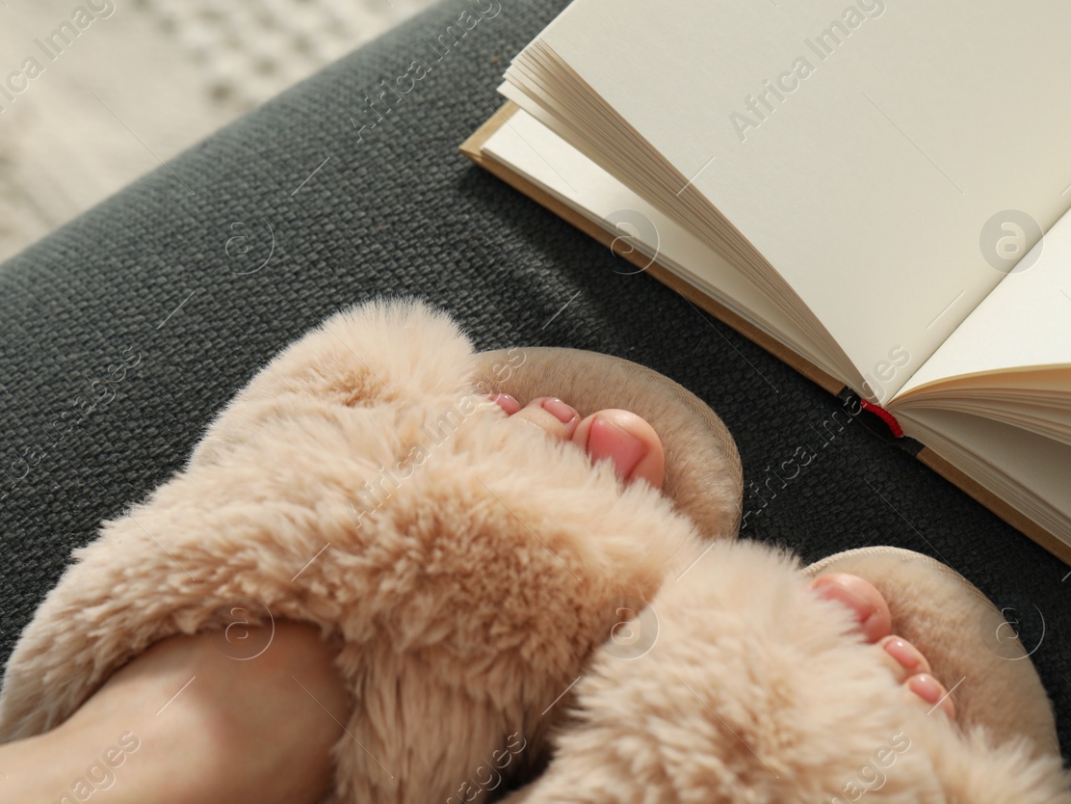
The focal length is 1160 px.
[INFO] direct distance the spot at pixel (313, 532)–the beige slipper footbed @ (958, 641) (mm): 210
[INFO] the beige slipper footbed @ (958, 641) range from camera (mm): 374
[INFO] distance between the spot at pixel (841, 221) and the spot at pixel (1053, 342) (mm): 72
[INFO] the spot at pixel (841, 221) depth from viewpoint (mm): 369
